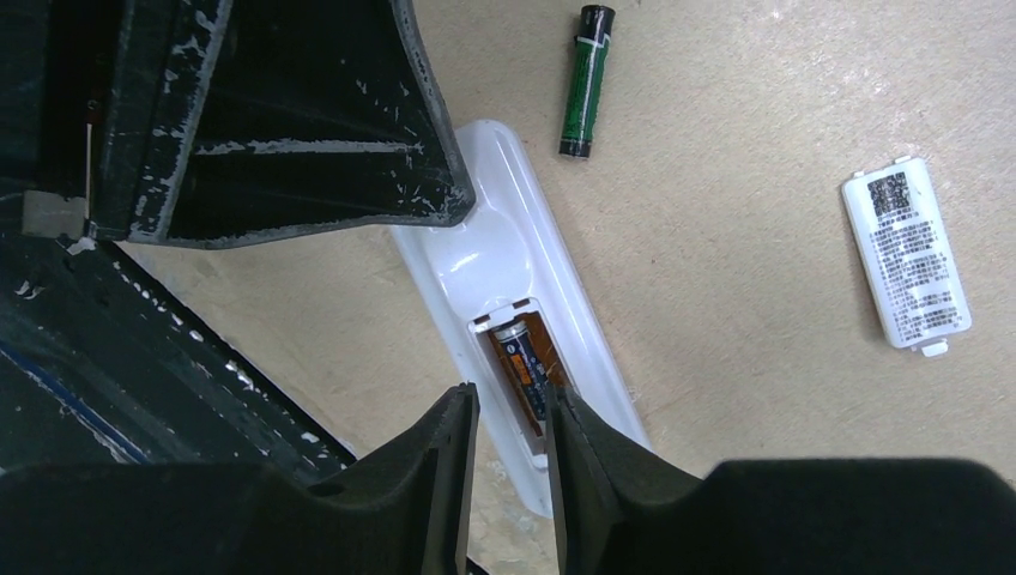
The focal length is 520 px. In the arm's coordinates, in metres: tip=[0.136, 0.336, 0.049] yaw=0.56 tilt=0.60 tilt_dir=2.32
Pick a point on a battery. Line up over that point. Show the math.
Battery: at (587, 92)
Spot straight below the gripper: (518, 365)
Offset right in the picture ≈ 0.020 m
Offset up in the picture ≈ 0.082 m
Picture right, in the arm's axes = (cos(yaw), sin(yaw)) = (cos(0.56), sin(0.56)) = (0.847, 0.531)
Picture up, in the arm's axes = (-sin(yaw), cos(yaw)) = (-0.531, 0.847)
Move = offset right × picture right + offset up × picture up = 0.020 × (0.847, 0.531) + 0.082 × (-0.531, 0.847) = (-0.027, 0.080) m
Goal = tip + move = (0.136, 0.336) + (-0.027, 0.080) = (0.109, 0.416) m
Distance to move = √((-0.027)² + 0.080²) = 0.084 m
Already lined up (within 0.02 m)? 0.084 ≥ 0.02, so no
